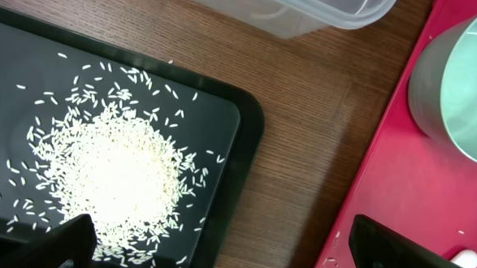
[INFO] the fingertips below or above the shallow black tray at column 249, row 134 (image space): below
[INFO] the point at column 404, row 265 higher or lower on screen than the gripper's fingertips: lower
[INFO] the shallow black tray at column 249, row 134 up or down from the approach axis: down
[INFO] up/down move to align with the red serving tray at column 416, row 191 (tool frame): 0.082 m down
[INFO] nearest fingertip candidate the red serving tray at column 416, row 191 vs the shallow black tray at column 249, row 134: shallow black tray
